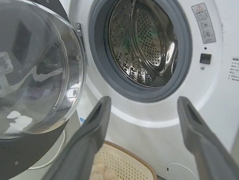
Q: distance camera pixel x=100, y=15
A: 507 mm
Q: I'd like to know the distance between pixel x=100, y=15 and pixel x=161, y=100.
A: 308 mm
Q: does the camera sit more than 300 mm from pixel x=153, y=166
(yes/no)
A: Yes
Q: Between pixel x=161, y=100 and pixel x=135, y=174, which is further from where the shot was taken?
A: Pixel x=135, y=174
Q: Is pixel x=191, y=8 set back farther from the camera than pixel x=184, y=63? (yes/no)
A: No
